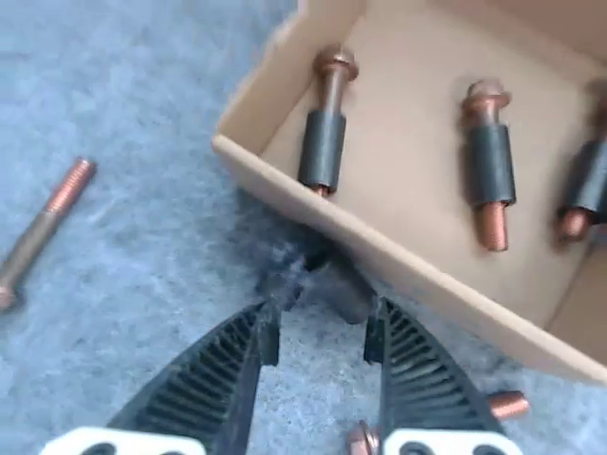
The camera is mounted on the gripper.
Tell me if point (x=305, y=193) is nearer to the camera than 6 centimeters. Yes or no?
No.
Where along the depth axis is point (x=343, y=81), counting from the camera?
19.5 centimeters.
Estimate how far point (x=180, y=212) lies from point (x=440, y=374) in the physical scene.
14.0 centimeters.
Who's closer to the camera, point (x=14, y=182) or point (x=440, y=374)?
Point (x=440, y=374).
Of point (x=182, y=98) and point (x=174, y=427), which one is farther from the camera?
Point (x=182, y=98).
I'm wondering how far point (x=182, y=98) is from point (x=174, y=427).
16.9 centimeters.
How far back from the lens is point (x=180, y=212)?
19.6 centimeters.
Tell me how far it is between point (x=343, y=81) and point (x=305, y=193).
7.6 centimeters.
